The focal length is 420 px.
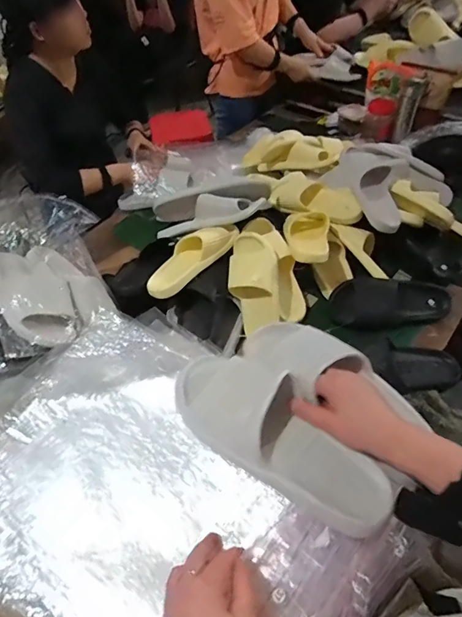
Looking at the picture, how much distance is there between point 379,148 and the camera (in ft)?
4.37

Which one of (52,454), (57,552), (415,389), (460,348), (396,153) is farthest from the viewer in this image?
(460,348)

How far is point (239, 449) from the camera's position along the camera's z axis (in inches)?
18.48

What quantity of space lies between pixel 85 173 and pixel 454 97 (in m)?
1.44

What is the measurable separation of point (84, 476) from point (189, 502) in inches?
5.24

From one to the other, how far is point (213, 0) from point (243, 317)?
125.8 centimetres

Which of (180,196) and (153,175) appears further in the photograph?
(153,175)

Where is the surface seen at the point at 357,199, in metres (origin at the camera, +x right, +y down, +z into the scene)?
(0.323, -0.280, 1.070)

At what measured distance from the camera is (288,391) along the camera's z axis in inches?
19.86

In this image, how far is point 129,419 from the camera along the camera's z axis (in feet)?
1.85

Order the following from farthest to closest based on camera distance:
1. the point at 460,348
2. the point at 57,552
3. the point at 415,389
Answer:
the point at 460,348, the point at 415,389, the point at 57,552

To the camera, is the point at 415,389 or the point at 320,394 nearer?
the point at 320,394

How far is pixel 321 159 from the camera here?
1248mm

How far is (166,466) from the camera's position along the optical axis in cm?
52.3

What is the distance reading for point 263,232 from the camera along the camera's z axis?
39.77 inches

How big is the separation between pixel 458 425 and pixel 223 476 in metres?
0.83

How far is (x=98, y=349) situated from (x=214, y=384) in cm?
20.2

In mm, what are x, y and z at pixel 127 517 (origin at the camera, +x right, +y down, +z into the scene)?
(-119, 241, 484)

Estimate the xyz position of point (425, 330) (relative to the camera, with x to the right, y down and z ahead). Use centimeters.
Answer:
(44.9, 5.2, 96.5)

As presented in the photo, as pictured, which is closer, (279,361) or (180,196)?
(279,361)

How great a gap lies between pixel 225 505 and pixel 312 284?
2.149 ft

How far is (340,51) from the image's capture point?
1798mm

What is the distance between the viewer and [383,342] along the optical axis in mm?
915
